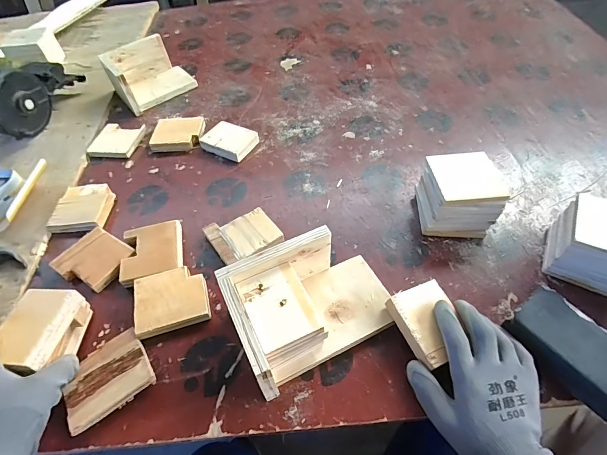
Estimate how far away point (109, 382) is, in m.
0.406
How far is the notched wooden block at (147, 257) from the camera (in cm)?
53.9
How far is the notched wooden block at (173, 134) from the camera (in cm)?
71.3
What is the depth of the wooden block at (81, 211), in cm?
60.4
